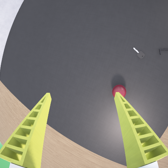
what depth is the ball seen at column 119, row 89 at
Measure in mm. Estimated at 358 millimetres.
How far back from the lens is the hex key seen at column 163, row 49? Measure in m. The hex key seen at column 163, row 49 sits about 0.320 metres away.
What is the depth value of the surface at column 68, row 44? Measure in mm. About 487 millimetres from the camera.
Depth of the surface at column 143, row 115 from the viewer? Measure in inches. About 14.7 inches.
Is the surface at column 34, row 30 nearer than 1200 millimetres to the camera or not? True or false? true
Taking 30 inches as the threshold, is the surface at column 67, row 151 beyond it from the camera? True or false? true
